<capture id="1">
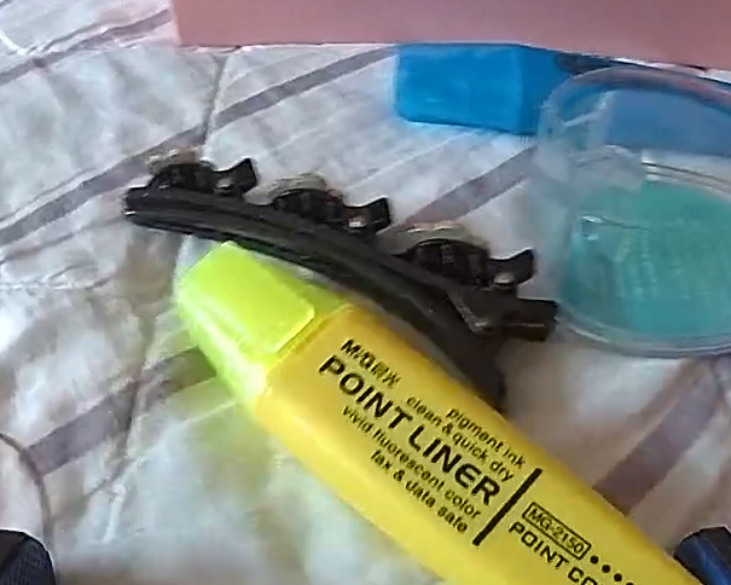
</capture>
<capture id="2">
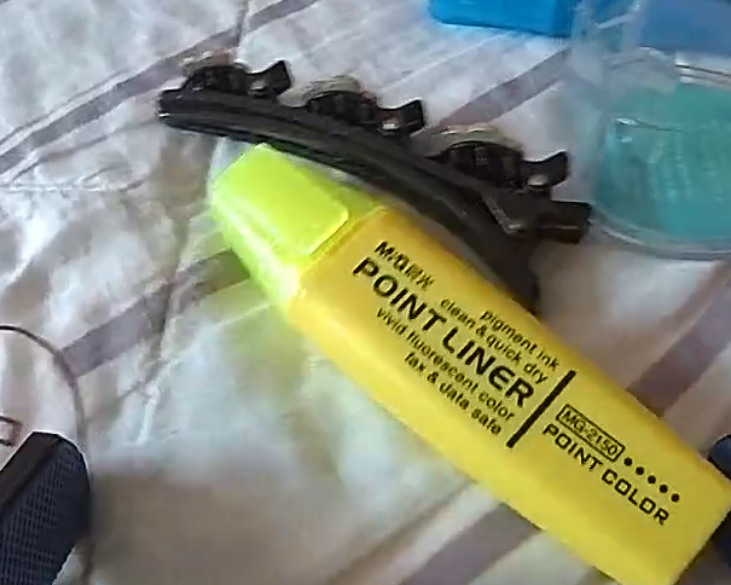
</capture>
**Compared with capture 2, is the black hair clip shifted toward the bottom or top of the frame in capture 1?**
bottom

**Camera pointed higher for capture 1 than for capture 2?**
yes

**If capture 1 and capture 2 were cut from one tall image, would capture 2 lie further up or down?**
down

